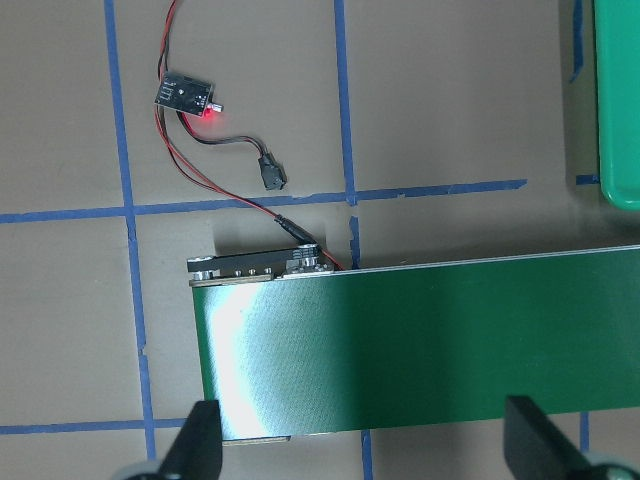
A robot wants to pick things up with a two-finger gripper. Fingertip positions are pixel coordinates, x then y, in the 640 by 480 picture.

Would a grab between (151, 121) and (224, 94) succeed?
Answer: No

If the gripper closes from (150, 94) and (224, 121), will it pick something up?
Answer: Yes

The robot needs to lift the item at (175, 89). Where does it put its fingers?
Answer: [[183, 124], [197, 71]]

